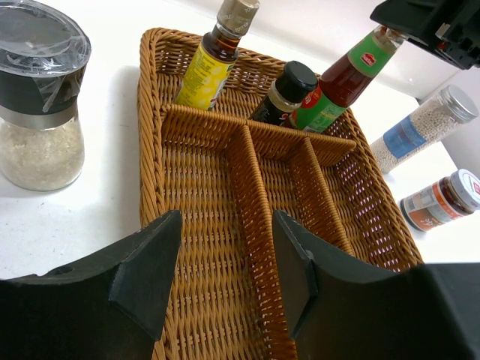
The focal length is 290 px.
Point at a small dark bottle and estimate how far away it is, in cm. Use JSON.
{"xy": [297, 80], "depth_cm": 29.4}
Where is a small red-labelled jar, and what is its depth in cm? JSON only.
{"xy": [451, 199], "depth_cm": 40.3}
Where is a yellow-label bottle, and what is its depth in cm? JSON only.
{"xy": [215, 56], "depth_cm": 26.0}
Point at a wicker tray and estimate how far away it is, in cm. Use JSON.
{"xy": [220, 166], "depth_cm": 33.2}
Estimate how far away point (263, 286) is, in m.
0.26
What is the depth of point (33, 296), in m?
0.04
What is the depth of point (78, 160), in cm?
24.7
